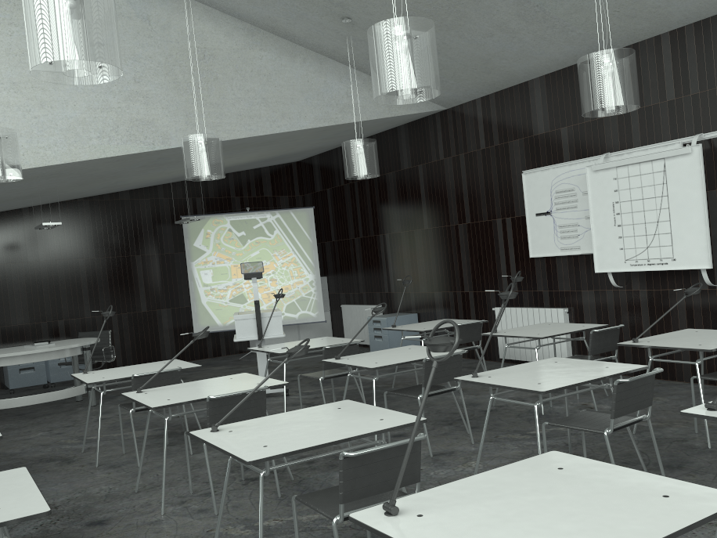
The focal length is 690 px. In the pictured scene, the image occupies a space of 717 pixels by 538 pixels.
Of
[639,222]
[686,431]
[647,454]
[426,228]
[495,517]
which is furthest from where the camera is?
[426,228]

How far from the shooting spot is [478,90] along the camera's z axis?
834 centimetres

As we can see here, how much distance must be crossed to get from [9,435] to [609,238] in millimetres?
6141

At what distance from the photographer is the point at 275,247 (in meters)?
10.7

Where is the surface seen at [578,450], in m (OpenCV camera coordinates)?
(1.49, 1.23, 4.72)

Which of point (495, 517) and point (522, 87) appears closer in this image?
point (495, 517)

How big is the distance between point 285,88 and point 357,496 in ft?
19.3

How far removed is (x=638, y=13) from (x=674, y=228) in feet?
6.37

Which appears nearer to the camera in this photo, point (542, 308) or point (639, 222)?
point (639, 222)

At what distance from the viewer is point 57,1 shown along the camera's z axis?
104 inches

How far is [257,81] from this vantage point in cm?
757

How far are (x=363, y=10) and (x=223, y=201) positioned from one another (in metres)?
5.33

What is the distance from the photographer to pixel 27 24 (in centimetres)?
268

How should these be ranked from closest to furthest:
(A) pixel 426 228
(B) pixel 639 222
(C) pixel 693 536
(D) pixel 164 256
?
(C) pixel 693 536, (B) pixel 639 222, (A) pixel 426 228, (D) pixel 164 256

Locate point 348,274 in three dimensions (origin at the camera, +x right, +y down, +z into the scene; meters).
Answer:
(-0.16, 0.09, 11.30)

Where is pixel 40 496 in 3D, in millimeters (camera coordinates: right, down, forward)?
(-1148, 819, 2470)

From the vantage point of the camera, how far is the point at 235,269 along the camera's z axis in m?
10.6

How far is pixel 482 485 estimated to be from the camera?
224 centimetres

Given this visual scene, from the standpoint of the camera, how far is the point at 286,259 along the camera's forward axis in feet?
35.1

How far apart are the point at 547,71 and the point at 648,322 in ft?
9.43

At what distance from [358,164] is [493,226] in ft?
7.61

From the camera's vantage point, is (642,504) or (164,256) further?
(164,256)

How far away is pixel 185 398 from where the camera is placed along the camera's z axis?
4.19 m
